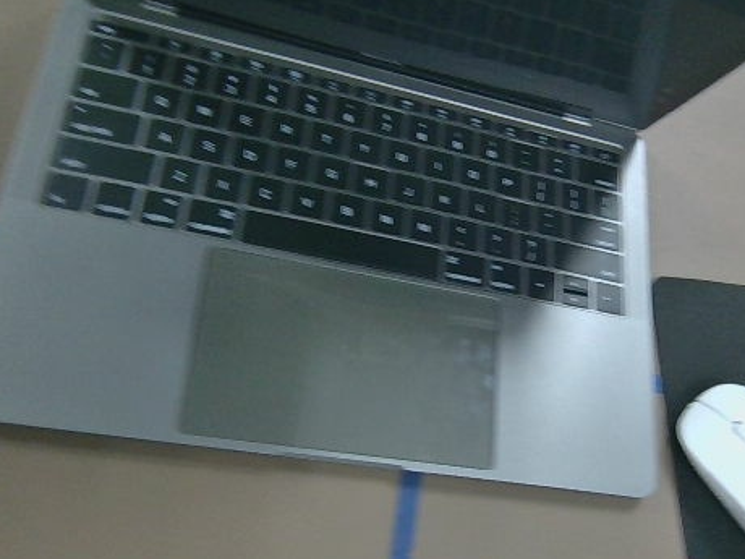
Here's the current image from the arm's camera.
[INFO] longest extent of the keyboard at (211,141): 27.5 cm
